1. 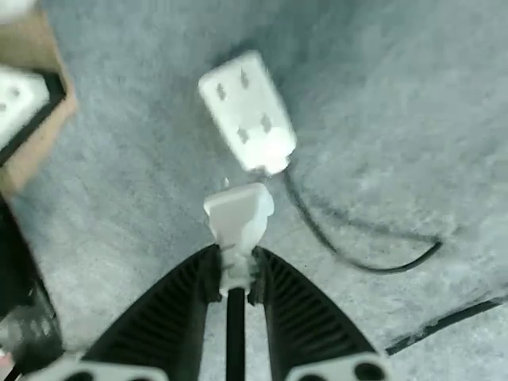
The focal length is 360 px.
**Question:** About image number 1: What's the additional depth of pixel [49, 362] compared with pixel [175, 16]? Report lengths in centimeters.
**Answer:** 4.6 centimetres behind.

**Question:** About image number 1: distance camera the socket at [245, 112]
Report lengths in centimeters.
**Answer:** Roughly 16.2 centimetres from the viewpoint.

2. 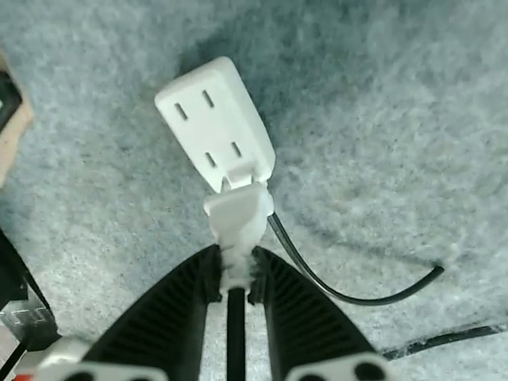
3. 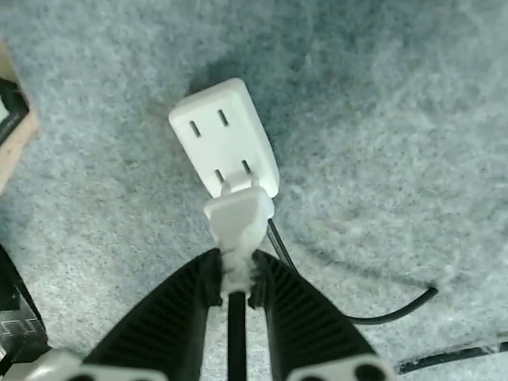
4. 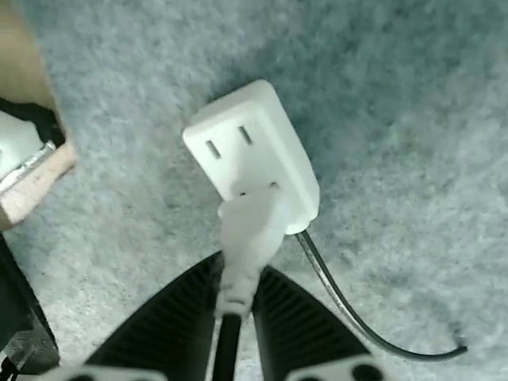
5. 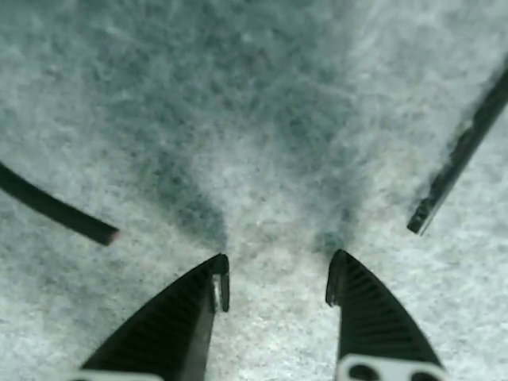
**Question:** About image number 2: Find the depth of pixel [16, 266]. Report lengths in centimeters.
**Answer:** About 19.9 centimetres from the camera.

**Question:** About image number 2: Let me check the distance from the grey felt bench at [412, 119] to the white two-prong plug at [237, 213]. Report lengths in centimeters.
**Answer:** Estimated: 8.4 centimetres.

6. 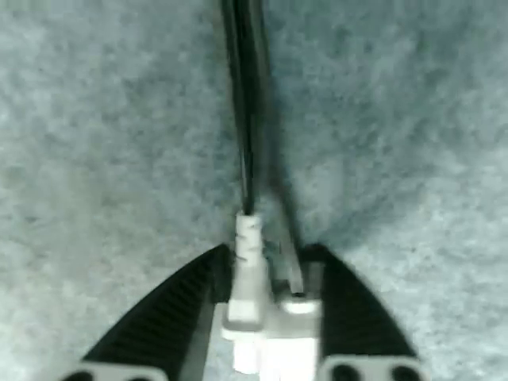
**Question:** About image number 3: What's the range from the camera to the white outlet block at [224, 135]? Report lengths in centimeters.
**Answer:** I'd say 13.8 centimetres.

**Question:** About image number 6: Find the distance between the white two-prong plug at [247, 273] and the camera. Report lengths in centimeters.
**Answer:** Maybe 10.8 centimetres.

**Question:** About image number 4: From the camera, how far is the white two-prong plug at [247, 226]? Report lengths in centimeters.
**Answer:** I'd say 11.1 centimetres.

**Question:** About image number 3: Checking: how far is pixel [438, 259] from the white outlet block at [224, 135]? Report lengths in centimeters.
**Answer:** I get 12.5 centimetres.

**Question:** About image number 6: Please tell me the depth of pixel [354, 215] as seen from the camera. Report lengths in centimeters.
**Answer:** 11.2 centimetres or so.

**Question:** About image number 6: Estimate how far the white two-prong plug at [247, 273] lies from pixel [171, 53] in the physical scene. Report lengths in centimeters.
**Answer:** The distance is about 6.5 centimetres.

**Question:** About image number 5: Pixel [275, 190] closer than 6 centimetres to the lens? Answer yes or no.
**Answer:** no

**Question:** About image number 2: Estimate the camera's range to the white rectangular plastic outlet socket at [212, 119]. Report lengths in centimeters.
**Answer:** Maybe 13.4 centimetres.

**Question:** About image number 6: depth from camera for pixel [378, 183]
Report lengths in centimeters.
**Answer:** Around 10.7 centimetres.

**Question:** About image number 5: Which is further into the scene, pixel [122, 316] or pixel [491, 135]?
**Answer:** Farther: pixel [122, 316]

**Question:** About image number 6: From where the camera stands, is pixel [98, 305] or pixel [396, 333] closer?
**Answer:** Pixel [396, 333], I think.

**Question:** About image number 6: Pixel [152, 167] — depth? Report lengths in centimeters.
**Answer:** Maybe 10.7 centimetres.

